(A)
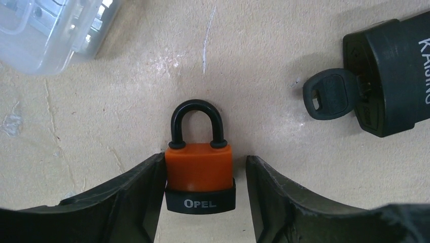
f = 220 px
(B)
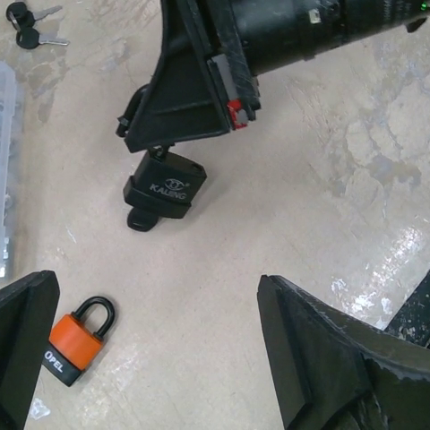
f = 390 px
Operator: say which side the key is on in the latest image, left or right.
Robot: left
